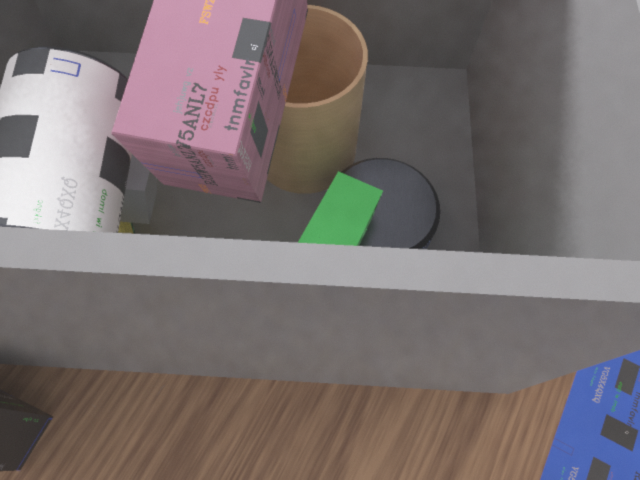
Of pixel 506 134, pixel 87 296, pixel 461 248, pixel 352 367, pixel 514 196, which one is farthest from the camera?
pixel 461 248

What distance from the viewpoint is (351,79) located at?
37.7cm

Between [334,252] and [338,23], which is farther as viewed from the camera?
[338,23]

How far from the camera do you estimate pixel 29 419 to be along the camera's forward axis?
320 millimetres

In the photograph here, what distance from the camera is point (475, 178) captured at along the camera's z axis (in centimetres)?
41.7

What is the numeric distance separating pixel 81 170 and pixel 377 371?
19.8cm

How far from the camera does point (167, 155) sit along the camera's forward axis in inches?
9.75

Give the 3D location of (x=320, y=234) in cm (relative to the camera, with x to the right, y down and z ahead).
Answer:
(0.0, -0.3, 31.5)

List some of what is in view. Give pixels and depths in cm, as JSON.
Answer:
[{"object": "can", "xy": [61, 142], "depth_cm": 26.1}]

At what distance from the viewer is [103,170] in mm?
275

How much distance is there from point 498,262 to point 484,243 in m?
0.236

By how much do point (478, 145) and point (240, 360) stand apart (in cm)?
25.9

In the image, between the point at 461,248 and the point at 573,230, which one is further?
the point at 461,248

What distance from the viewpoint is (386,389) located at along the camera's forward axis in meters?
0.355

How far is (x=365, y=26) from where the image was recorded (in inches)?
16.76

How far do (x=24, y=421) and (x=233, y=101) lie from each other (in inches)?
9.55

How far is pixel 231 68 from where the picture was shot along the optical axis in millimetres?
238

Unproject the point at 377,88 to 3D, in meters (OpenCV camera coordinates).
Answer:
(0.052, -0.136, 0.456)
